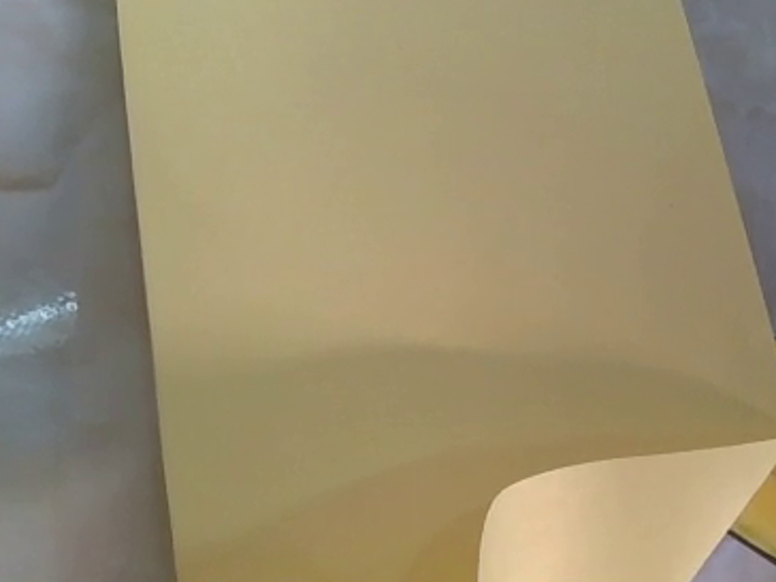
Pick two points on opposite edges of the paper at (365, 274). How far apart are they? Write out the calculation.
True size ≈ 9.7 cm
Edges: (148, 299), (743, 232)
Size in pixels = √((743 - 148)² + (299 - 232)²) = 599 px
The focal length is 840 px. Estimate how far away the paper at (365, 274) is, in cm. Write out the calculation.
Distance from the camera = focal length · true size / size in pixels = 840 · 9.7 / 599 = 13.6 cm
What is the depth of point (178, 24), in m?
0.140
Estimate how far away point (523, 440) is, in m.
0.128
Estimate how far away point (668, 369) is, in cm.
12.7
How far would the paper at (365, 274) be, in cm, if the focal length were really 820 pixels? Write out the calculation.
Distance from the camera = focal length · true size / size in pixels = 820 · 9.7 / 599 = 13.3 cm
